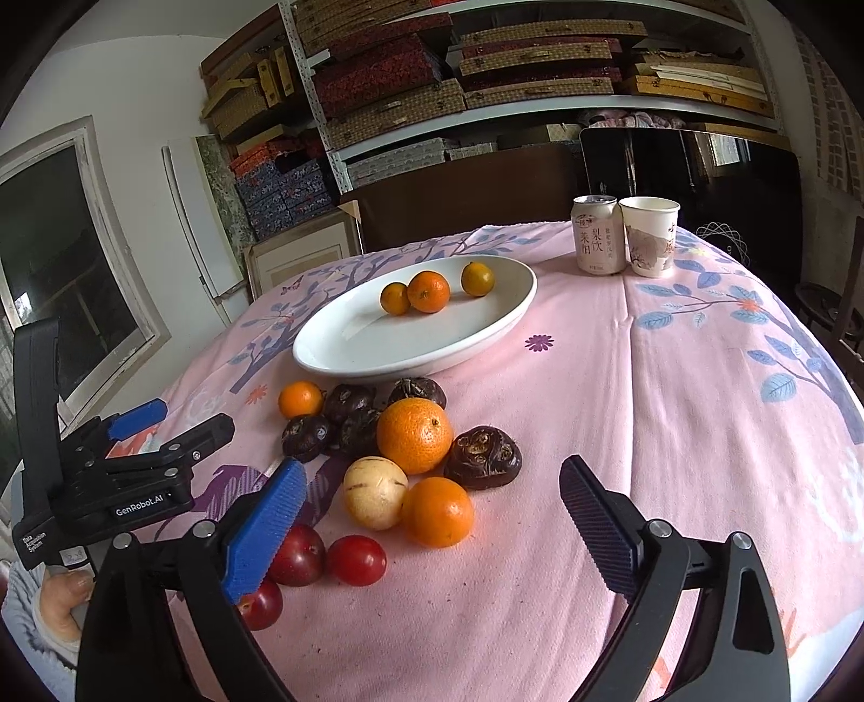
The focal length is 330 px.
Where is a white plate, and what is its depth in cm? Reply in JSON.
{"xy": [349, 339], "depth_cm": 36.3}
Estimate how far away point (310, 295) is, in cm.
56.7
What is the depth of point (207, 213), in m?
1.158
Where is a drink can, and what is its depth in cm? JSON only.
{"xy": [598, 223], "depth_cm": 31.1}
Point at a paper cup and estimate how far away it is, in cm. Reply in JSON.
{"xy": [649, 217], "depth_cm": 26.6}
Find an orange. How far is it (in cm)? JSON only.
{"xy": [415, 432], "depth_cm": 18.3}
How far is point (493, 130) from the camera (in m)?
1.046
